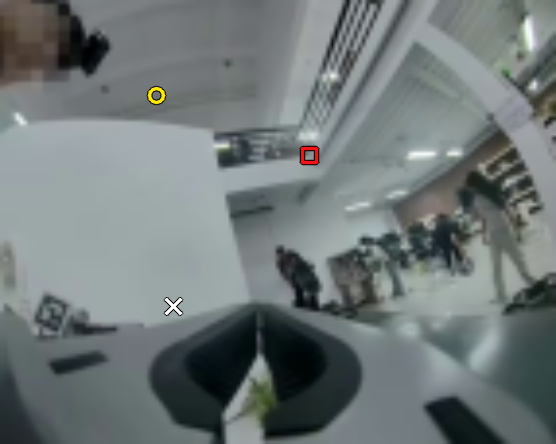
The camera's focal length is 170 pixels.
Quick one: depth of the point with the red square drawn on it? approx. 3.09 m
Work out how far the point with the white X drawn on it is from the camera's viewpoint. approx. 0.65 m
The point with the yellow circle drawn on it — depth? approx. 3.64 m
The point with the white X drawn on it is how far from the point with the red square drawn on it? approx. 3.12 m
